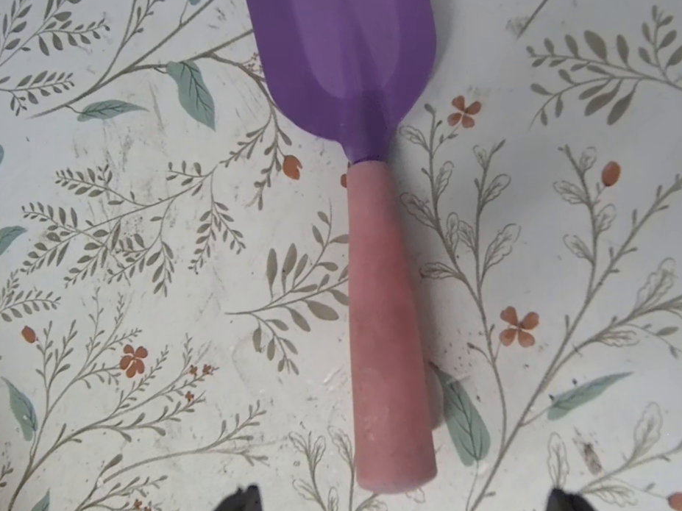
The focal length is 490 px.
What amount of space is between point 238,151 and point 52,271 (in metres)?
0.113

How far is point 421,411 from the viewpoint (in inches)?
6.11

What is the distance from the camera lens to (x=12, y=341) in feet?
0.878

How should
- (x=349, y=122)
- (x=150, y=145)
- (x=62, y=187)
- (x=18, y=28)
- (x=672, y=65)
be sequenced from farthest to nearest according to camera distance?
(x=18, y=28), (x=62, y=187), (x=150, y=145), (x=349, y=122), (x=672, y=65)

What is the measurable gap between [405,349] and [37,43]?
0.249 meters

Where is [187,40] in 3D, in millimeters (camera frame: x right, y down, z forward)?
(-69, -93, 237)

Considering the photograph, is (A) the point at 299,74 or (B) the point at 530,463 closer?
(B) the point at 530,463

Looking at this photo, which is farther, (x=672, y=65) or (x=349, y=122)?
(x=349, y=122)

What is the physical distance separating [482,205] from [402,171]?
0.112 feet

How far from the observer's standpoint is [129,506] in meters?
0.231

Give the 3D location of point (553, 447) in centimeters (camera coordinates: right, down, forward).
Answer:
(7.2, 6.0, 16.0)

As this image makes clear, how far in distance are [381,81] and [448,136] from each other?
3.2 cm

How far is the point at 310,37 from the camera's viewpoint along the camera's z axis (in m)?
0.197

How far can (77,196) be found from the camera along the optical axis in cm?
25.8

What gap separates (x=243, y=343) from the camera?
0.700 ft

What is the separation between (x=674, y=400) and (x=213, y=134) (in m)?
0.203

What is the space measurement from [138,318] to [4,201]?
10.4 centimetres

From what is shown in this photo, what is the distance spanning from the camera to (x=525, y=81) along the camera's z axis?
0.559 ft

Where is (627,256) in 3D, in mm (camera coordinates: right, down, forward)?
(95, 0, 153)

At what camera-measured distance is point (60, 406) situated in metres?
0.252

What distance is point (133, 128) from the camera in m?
0.247

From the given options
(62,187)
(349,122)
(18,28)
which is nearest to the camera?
(349,122)

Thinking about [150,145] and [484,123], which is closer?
[484,123]
